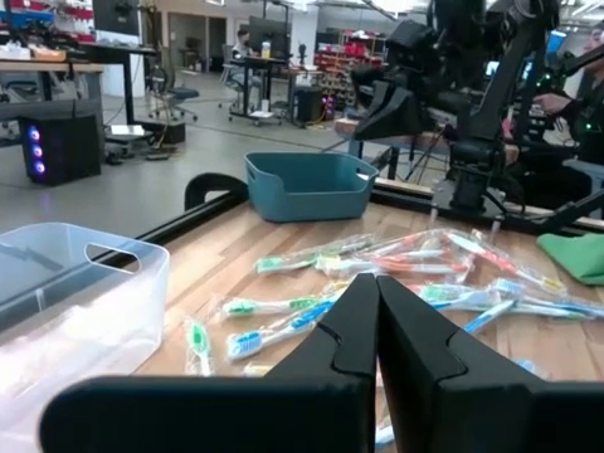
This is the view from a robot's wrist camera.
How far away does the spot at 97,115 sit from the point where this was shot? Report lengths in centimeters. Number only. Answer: 344.6
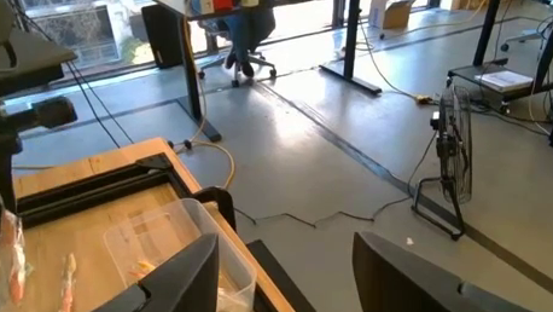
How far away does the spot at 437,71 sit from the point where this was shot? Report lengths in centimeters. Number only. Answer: 357.7
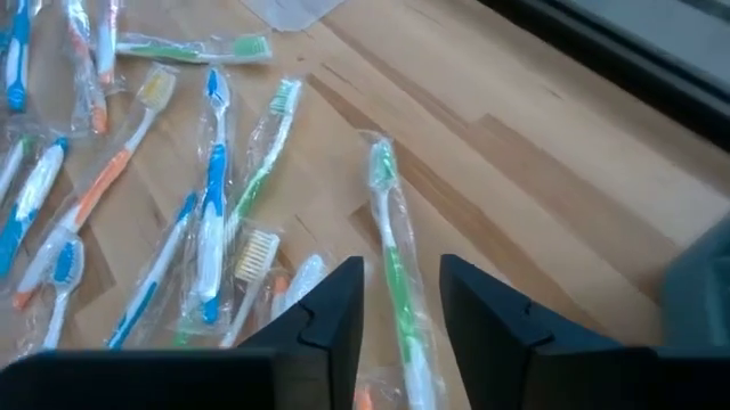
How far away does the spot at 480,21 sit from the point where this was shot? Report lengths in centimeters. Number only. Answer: 27.2
